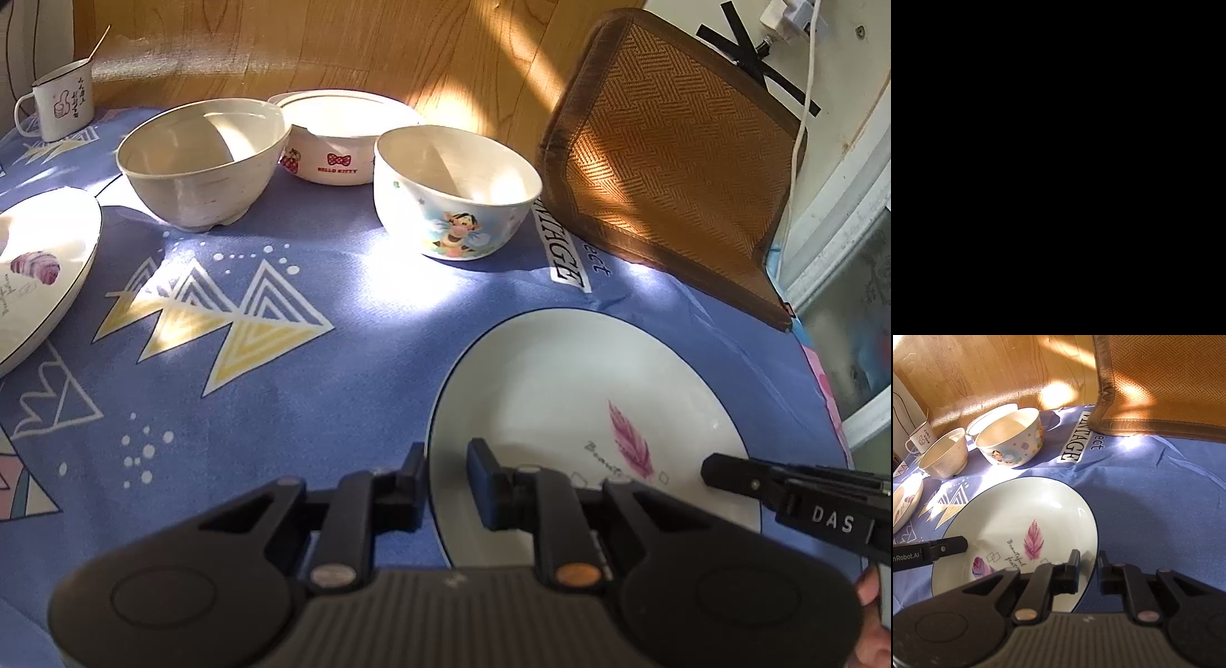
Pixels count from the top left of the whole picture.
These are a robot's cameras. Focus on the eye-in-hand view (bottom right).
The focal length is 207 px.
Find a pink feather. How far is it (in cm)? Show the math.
Pixel: (1033, 541)
Opposite edges: (1028, 557), (1038, 526)
Size in the image = √((1038 − 1028)² + (557 − 526)²) = 33 px
Real size ≈ 2.9 cm
Distance = focal length × real size / size in the image = 207 × 2.9 / 33 = 18.2 cm
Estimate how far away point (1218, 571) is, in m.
0.161
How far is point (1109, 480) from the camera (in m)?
0.257
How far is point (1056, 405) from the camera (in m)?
0.473
